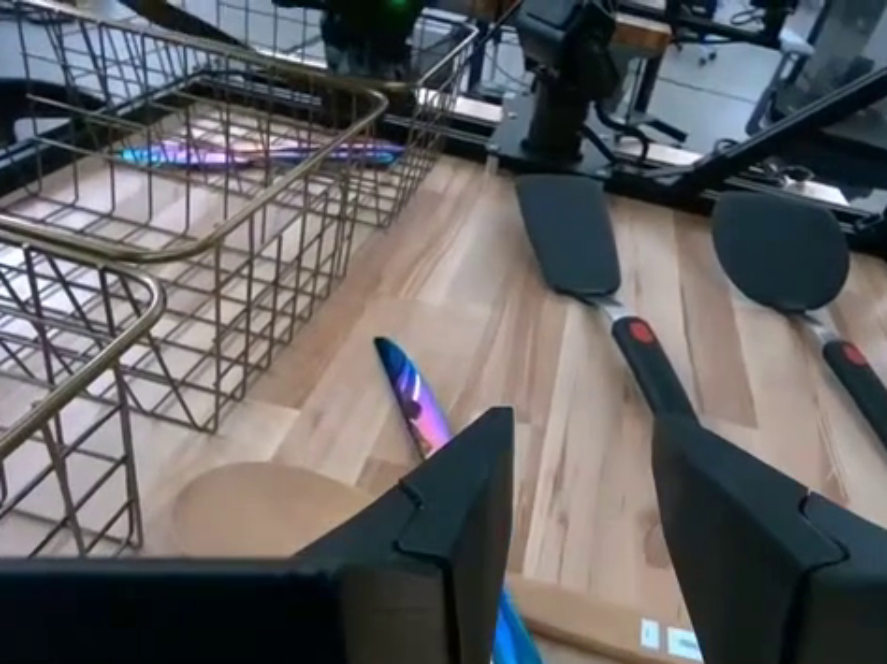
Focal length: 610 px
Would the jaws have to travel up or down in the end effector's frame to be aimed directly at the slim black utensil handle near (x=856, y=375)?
Down.
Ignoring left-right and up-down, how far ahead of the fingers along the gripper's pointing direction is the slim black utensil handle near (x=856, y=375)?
30.1 cm.
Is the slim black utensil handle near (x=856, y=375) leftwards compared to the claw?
No.
